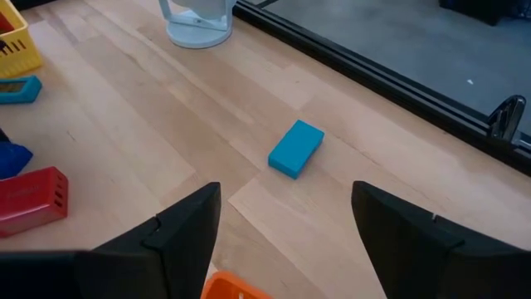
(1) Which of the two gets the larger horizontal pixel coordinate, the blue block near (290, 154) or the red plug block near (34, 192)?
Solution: the blue block
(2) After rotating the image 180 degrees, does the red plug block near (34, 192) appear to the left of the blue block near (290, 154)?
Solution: no
